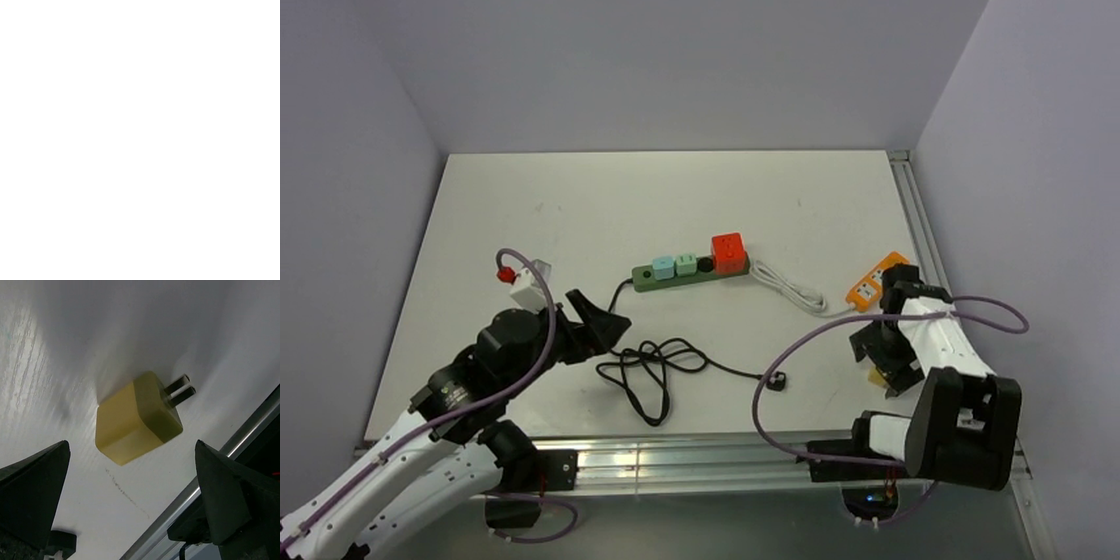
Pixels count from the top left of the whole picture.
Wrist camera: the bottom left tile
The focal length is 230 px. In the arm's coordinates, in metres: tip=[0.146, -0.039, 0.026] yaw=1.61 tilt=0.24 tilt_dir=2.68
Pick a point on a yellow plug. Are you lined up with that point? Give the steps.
Yellow plug: pixel (137, 417)
Going straight down, the gripper lands at: (131, 447)
Offset right in the picture ≈ 0.003 m
Offset up in the picture ≈ 0.036 m
Picture right, in the arm's axes = (cos(yaw), sin(yaw)) = (cos(1.61), sin(1.61)) = (-0.039, 0.999)
Picture up, in the arm's axes = (-sin(yaw), cos(yaw)) = (-0.999, -0.039)
Move = offset right × picture right + offset up × picture up = 0.003 × (-0.039, 0.999) + 0.036 × (-0.999, -0.039) = (-0.036, 0.002) m
Target = tip + move = (0.146, -0.039) + (-0.036, 0.002) = (0.110, -0.037) m
Distance to move = √((-0.036)² + 0.002²) = 0.036 m
Lined up (within 0.02 m)? 0.036 ≥ 0.02, so no
